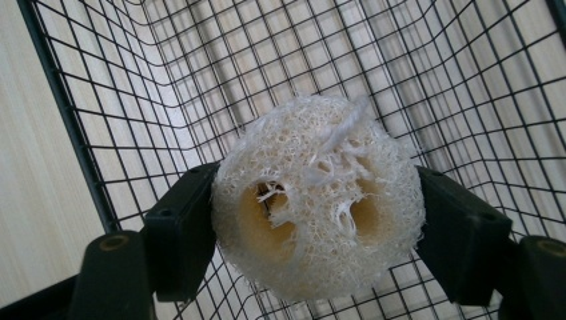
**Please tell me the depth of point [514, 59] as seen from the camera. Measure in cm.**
The camera is 14.8cm from point [514, 59].

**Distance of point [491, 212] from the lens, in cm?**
I'd say 6.5cm.

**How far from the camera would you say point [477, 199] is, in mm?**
I'd estimate 71mm.

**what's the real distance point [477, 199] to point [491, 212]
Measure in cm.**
Estimated: 0.7cm.

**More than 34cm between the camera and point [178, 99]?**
Nope.

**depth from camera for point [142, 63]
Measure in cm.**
Point [142, 63] sits about 17.4cm away.

